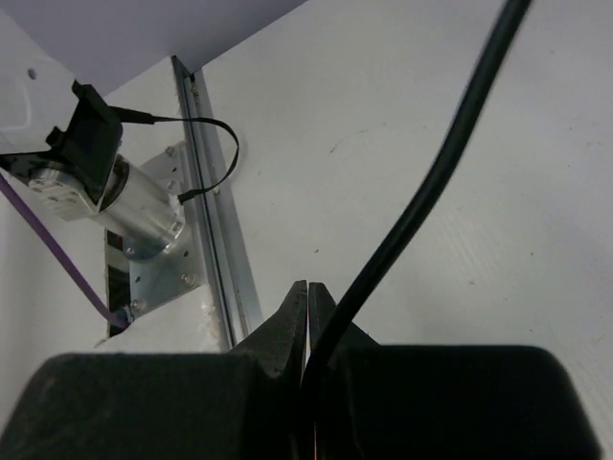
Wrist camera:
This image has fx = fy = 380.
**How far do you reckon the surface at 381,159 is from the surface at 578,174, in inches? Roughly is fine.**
around 6 in

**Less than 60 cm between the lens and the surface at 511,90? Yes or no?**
yes

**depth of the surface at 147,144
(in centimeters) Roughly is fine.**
around 47 cm

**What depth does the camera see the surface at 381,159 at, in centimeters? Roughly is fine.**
around 35 cm

